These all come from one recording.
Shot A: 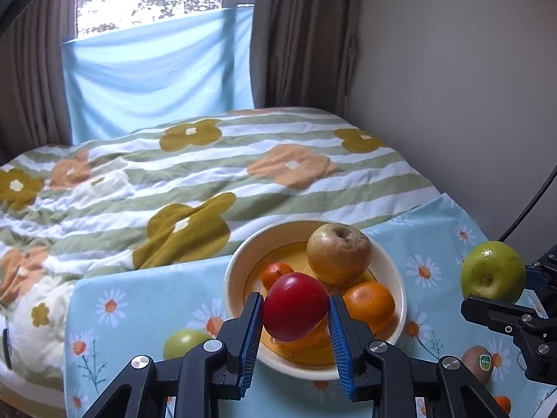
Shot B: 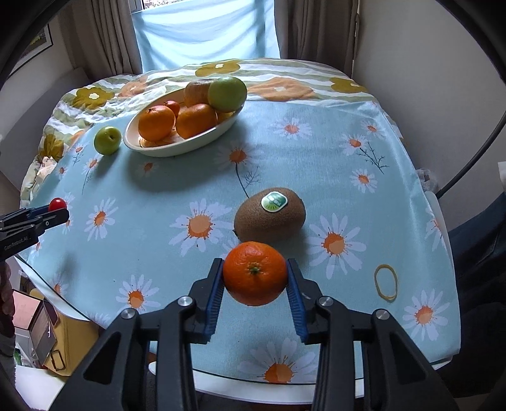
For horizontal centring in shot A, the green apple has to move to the left.
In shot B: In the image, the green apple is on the left.
